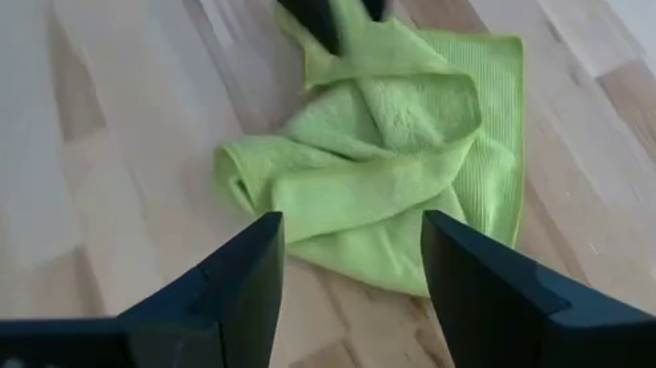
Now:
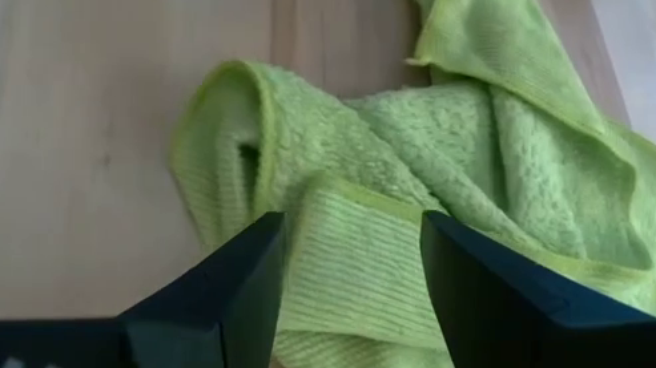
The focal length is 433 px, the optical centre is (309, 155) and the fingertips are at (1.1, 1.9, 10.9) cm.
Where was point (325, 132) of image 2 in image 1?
[270, 154]
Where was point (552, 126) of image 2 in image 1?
[399, 78]
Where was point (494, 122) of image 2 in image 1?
[362, 96]
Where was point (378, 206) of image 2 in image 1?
[311, 175]
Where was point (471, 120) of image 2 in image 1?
[349, 102]
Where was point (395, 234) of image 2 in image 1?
[321, 186]
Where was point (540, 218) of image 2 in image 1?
[401, 137]
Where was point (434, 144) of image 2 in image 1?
[330, 128]
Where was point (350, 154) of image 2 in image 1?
[285, 158]
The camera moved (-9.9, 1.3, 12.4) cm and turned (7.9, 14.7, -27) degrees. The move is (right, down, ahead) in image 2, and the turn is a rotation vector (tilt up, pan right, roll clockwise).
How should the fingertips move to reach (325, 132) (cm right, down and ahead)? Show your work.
Match in image 1: (270, 154)
Lens distortion: small
Corrected for the turn = (270, 154) rotated by (-7.9, -14.7, 27) degrees = (147, 168)
Parallax in x = 147 - 325 = -178 px
Pixels from centre = 147 - 309 = -162 px
Depth = (focal length * move right - pixels from centre * move ahead) / parallax = (433 * (-9.9) - (-162) * 12.4) / (-178) = (-4286.7 - (-2008.8)) / (-178) = -2277.9 / (-178) = 12.8 cm
Right of the camera = (x - centre x) * depth / focal length = (325 - 309) * 12.8 / 433 = 0.5 cm
Down from the camera = (y - centre y) * depth / focal length = (132 - 155) * 12.8 / 433 = -0.7 cm
Offset = (right, down, depth) - fingertips = (0.5, -0.7, 12.8) - (1.1, 1.9, 10.9) = (-0.6, -2.6, 1.9) cm
If I closed now, would that point be between the fingertips? no
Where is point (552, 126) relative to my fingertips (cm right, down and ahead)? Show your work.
Match in image 1: (399, 78)
Lens distortion: small
Corrected for the turn = (399, 78) rotated by (-7.9, -14.7, 27) degrees = (301, 160)
Parallax in x = 301 - 552 = -251 px
Pixels from centre = 301 - 309 = -8 px
Depth = (focal length * move right - pixels from centre * move ahead) / parallax = (433 * (-9.9) - (-8) * 12.4) / (-251) = (-4286.7 - (-99.2)) / (-251) = -4187.5 / (-251) = 16.7 cm
Right of the camera = (x - centre x) * depth / focal length = (552 - 309) * 16.7 / 433 = 9.4 cm
Down from the camera = (y - centre y) * depth / focal length = (126 - 155) * 16.7 / 433 = -1.1 cm
Offset = (right, down, depth) - fingertips = (9.4, -1.1, 16.7) - (1.1, 1.9, 10.9) = (8.3, -3.0, 5.8) cm
If I closed now, would that point be between the fingertips? no
